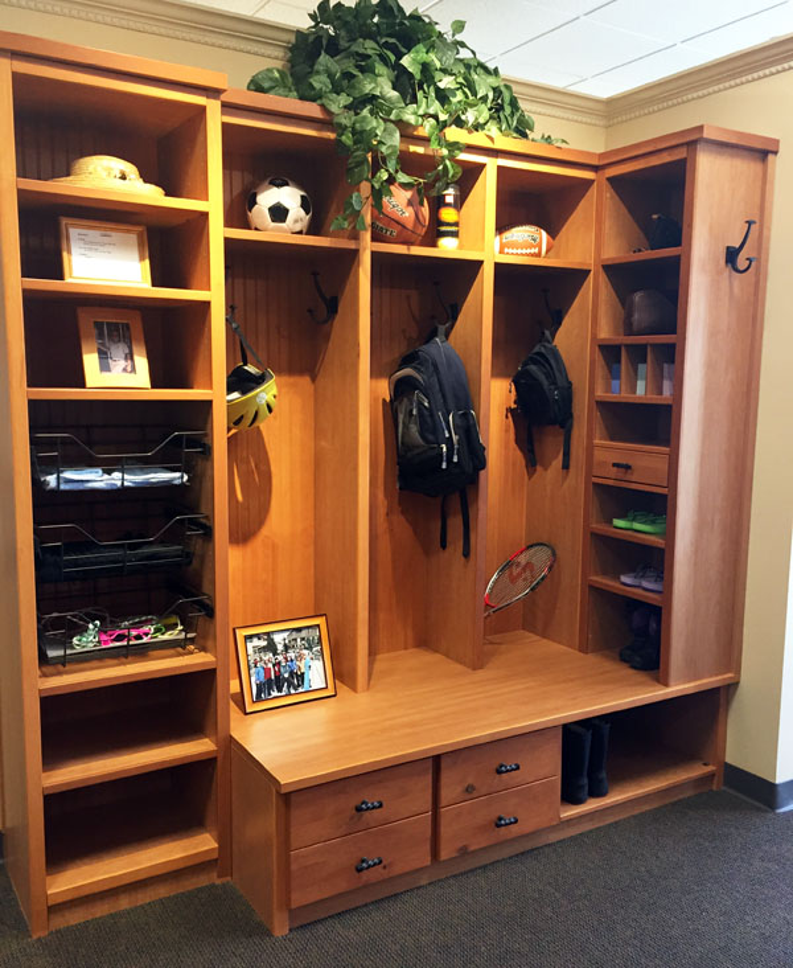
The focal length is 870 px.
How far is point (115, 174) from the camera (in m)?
2.317
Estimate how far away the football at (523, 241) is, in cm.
318.8
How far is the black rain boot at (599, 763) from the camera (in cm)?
299.6
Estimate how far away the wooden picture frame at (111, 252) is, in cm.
233.6
